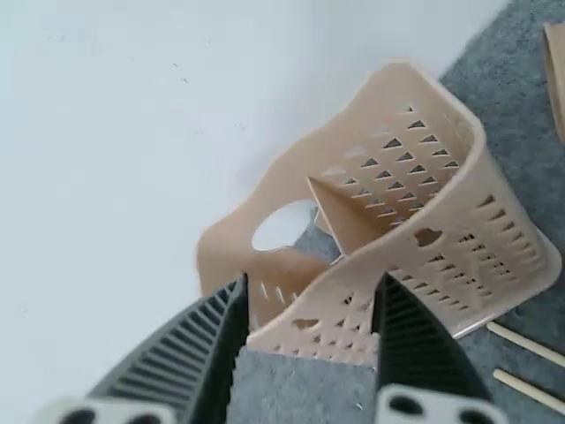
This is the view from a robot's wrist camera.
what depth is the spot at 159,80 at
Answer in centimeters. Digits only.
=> 26.9
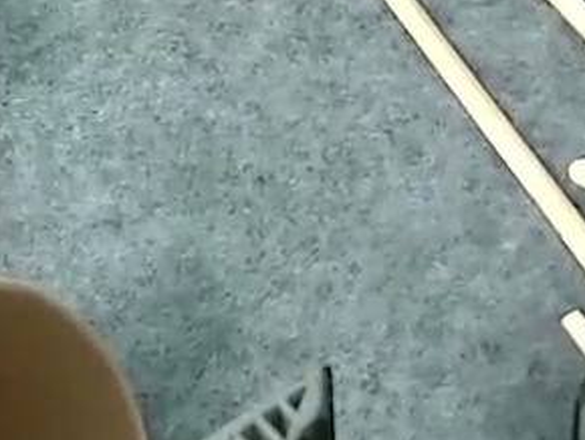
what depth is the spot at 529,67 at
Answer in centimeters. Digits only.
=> 20.2
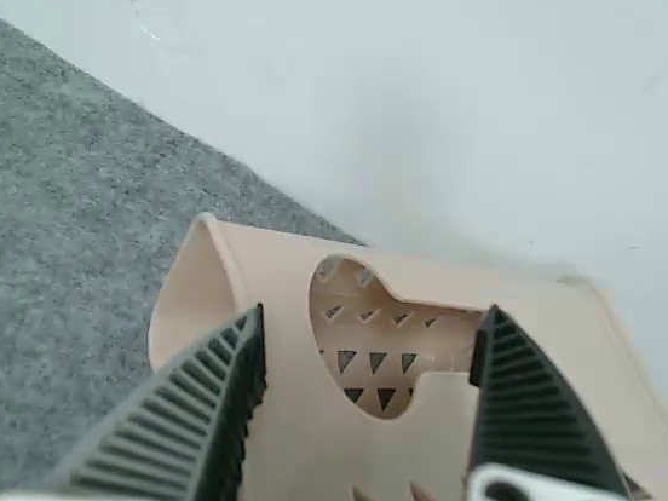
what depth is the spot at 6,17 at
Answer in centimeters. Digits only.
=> 20.4
